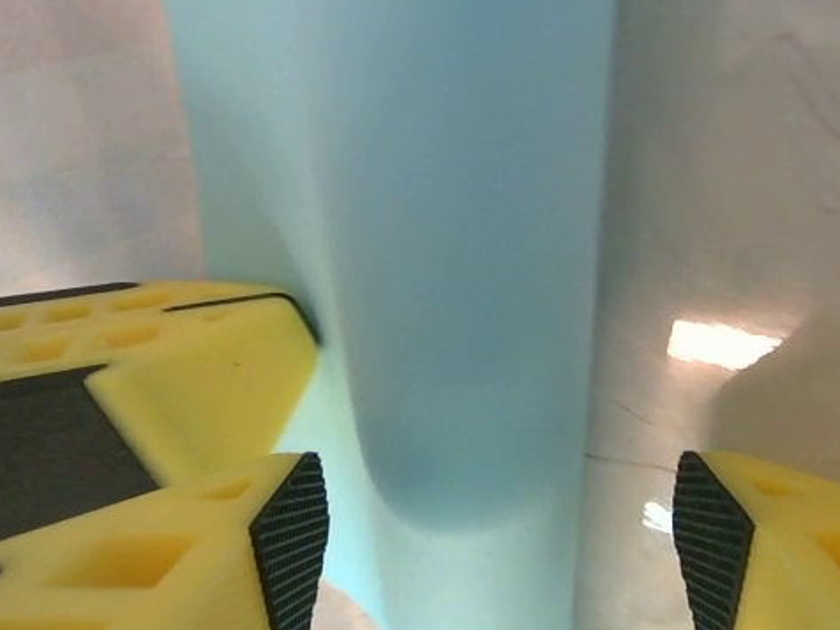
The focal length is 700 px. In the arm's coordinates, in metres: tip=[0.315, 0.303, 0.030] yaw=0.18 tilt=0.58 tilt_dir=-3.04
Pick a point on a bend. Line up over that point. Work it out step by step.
Bend: pixel (500, 542)
Going straight down, the gripper lands at: (563, 410)
Offset right in the picture ≈ -0.011 m
Offset up in the picture ≈ -0.035 m
Picture right, in the arm's axes = (cos(yaw), sin(yaw)) = (cos(0.18), sin(0.18)) = (0.984, 0.179)
Picture up, in the arm's axes = (-sin(yaw), cos(yaw)) = (-0.179, 0.984)
Move = offset right · picture right + offset up · picture up = -0.011 · (0.984, 0.179) + (-0.035) · (-0.179, 0.984) = (-0.005, -0.036) m
New position = tip + move = (0.315, 0.303) + (-0.005, -0.036) = (0.310, 0.267) m
Length of the move = √((-0.005)² + (-0.036)²) = 0.036 m
Already lined up (within 0.02 m)? 0.036 ≥ 0.02, so no
